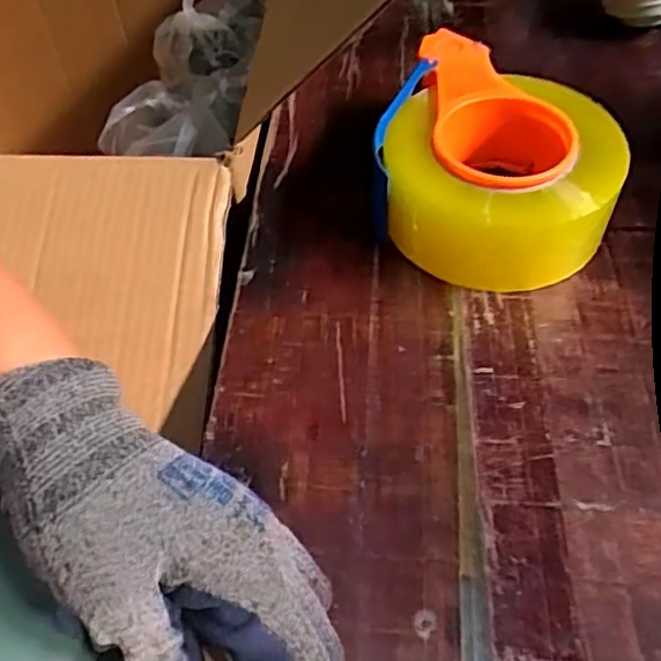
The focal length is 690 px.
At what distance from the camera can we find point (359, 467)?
1.072 ft

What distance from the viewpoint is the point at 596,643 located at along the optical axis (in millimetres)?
276

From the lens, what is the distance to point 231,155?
0.430 metres

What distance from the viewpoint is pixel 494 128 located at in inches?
16.38

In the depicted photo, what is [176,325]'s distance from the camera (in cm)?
39.4

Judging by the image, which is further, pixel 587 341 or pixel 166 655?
pixel 587 341

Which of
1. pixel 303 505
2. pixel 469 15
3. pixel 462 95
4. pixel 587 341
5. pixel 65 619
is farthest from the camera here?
pixel 469 15

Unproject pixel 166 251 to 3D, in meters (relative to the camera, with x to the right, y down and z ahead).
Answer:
(-0.097, -0.047, 0.407)

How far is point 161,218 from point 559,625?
11.97 inches

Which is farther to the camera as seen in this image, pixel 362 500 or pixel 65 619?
pixel 362 500

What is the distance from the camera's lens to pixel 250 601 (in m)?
0.213

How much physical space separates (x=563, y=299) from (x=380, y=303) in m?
0.103

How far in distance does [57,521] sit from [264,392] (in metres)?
0.155

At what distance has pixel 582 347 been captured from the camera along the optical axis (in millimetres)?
366

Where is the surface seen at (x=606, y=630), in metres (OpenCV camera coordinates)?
(0.112, 0.122, 0.278)

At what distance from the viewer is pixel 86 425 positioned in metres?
0.222

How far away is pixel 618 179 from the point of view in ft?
1.196

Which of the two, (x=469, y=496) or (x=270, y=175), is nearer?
(x=469, y=496)

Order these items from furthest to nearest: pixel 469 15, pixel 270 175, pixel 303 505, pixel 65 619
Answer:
pixel 469 15, pixel 270 175, pixel 303 505, pixel 65 619

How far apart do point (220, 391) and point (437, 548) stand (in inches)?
5.23

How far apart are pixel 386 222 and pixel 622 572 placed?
22.0cm

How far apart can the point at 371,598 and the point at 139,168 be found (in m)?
0.294

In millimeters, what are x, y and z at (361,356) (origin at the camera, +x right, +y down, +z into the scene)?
(16, 14, 369)
